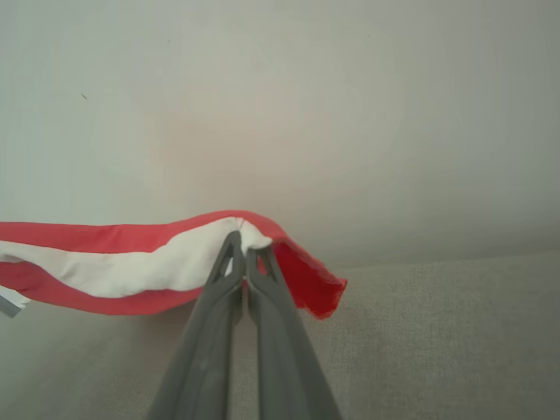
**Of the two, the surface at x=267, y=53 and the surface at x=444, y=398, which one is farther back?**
surface at x=267, y=53

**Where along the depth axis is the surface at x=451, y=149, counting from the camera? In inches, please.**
12.0

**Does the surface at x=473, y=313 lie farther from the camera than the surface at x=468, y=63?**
Nope

